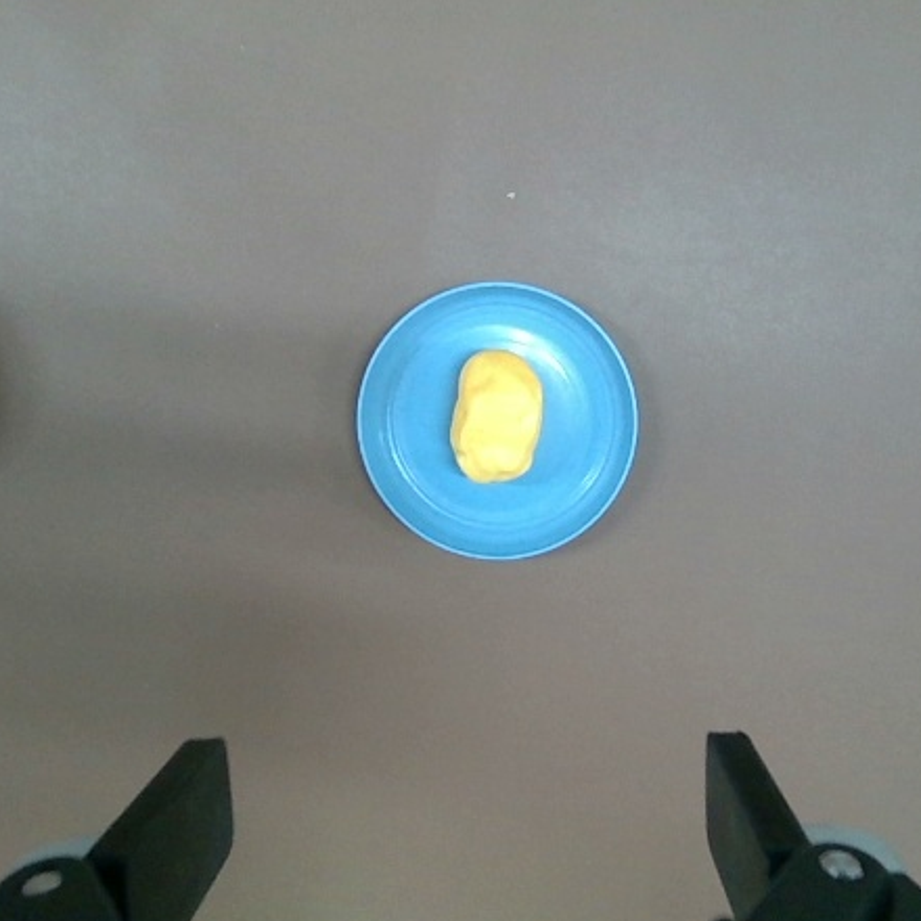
Question: If the end effector travels 800 mm straight along where it's pointed, does it stop short of the light-blue plate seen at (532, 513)?
A. No
B. Yes
Answer: A

Question: Which way is the light-blue plate from the fingertips, left or right, and how far?
A. 22 mm left
B. 22 mm right
Answer: B

